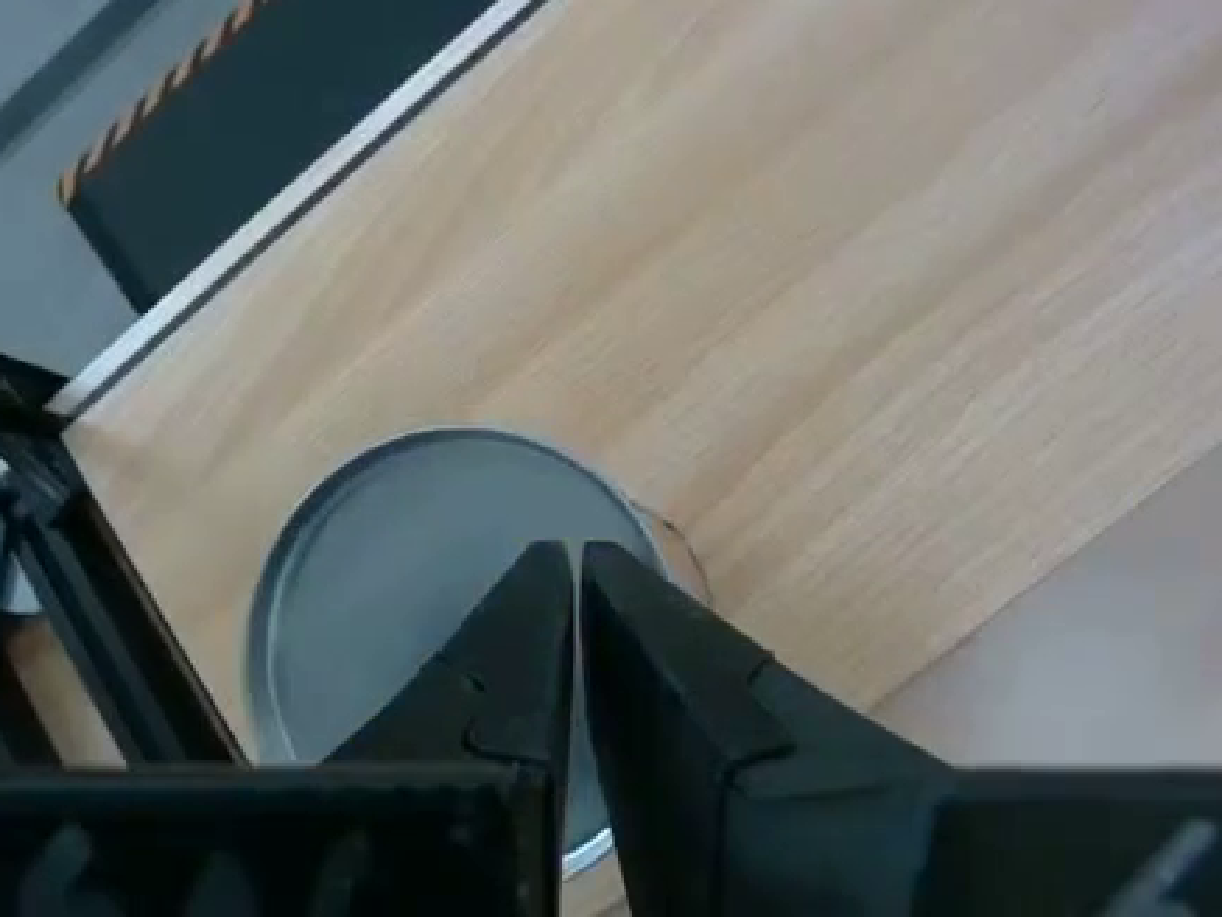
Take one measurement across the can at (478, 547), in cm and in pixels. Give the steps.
True size ≈ 6.5 cm
Endpoints: (249, 643), (616, 490)
Apparent size = sqrt((616 - 249)^2 + (643 - 490)^2) = 398 px
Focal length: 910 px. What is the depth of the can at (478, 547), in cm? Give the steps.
Depth = focal length * true size / apparent size = 910 * 6.5 / 398 = 14.9 cm
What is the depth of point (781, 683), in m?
0.07
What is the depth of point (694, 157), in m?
0.24
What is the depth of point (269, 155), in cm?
129.2
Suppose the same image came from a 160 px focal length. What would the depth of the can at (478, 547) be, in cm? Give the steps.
Depth = focal length * true size / apparent size = 160 * 6.5 / 398 = 2.6 cm
